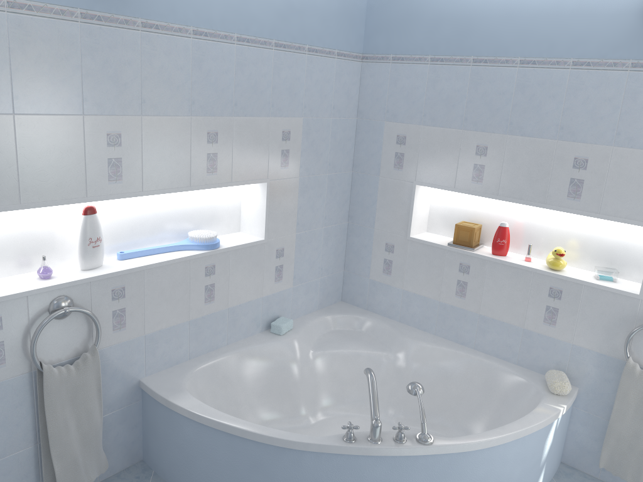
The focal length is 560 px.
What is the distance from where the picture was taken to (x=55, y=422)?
7.41ft

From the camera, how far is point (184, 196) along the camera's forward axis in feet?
9.28

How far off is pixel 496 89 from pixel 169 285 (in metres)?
1.92

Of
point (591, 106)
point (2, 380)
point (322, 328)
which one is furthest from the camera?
point (322, 328)

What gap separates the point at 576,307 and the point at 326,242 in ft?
4.83

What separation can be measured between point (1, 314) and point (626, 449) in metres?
2.83

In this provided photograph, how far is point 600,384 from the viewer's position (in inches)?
109

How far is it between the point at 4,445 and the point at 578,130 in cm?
285

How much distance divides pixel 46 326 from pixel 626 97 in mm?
2672

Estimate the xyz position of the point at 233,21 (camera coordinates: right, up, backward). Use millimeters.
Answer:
(-409, 1021, -2583)

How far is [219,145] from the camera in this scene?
268cm

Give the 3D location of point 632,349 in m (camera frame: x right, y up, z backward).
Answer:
(1.48, -0.52, -2.66)

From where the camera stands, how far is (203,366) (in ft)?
9.23

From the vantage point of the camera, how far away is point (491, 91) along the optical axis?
289 cm

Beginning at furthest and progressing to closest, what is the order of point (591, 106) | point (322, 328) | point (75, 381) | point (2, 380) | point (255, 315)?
point (322, 328) > point (255, 315) > point (591, 106) > point (75, 381) > point (2, 380)

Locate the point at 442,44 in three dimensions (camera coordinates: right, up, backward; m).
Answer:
(0.66, 1.07, -3.03)

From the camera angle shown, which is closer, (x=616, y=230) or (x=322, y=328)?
(x=616, y=230)

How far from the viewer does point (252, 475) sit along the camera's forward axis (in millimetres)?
2359

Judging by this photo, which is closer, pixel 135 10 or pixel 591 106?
pixel 135 10

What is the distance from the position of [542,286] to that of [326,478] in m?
1.47

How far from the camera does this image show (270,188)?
302cm

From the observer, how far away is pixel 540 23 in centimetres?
269

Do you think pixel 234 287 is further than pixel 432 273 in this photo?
No
